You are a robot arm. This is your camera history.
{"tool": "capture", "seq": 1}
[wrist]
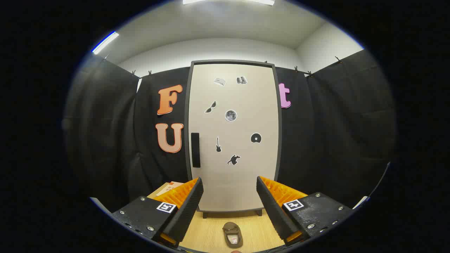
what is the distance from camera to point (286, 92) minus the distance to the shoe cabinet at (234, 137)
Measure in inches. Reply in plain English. I'd say 25.4 in.
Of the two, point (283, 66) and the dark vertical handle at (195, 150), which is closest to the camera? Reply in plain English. That would be the dark vertical handle at (195, 150).
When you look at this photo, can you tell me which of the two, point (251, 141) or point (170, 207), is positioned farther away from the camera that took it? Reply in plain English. Point (251, 141) is more distant.
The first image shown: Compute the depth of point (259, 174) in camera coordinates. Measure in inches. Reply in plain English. Roughly 16.8 in.
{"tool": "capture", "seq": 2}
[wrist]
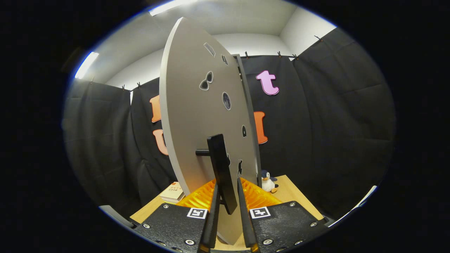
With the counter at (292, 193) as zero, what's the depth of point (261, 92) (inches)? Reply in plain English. 20.2 in more distance.
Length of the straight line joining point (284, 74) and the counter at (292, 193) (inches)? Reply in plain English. Close to 49.3 in.
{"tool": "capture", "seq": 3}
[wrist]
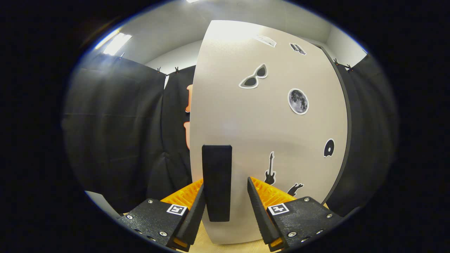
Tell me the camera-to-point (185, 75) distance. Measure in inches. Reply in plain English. Depth: 43.9 in.
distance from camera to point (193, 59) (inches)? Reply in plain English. It's 47.2 in away.
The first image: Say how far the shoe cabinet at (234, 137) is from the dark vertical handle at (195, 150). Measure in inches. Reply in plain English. 6.0 in
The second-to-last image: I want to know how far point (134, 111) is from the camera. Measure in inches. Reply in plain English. Close to 37.2 in.
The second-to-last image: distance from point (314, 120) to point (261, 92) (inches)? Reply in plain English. About 25.5 in apart.
